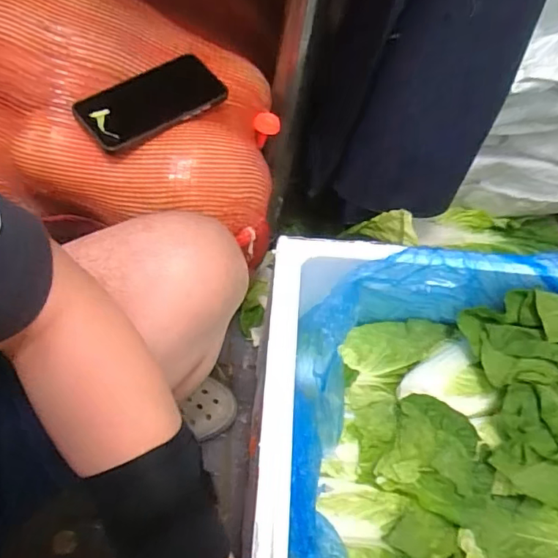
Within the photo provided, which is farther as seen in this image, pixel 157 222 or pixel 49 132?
pixel 49 132

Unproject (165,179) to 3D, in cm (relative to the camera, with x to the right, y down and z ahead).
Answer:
(-12.2, -10.5, 55.2)

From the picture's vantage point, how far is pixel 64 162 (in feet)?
1.861

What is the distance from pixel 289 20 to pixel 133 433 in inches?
21.20

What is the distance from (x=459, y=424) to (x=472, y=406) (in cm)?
4.5

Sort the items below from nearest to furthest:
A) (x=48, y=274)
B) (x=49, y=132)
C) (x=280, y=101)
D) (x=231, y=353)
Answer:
(x=48, y=274) < (x=49, y=132) < (x=280, y=101) < (x=231, y=353)

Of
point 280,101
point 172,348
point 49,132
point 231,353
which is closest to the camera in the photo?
point 172,348

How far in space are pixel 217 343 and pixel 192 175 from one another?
7.99 inches

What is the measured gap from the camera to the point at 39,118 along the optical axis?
550mm

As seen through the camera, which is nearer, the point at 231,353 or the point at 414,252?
the point at 414,252

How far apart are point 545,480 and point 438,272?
0.254 m

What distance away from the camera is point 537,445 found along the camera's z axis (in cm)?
57.6

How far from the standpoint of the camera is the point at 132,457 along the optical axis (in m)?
0.314

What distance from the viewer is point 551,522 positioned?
25.22 inches

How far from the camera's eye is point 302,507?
0.505 meters

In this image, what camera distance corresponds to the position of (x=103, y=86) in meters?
0.574

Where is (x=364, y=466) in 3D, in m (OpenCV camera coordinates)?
(0.100, 0.225, 0.634)

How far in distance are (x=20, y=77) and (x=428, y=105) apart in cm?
45.8

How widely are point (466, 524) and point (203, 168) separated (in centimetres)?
49.4

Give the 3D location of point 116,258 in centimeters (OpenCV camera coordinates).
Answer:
(-12.2, -1.5, 38.3)

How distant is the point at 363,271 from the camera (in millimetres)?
630

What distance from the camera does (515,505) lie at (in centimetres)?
65.2
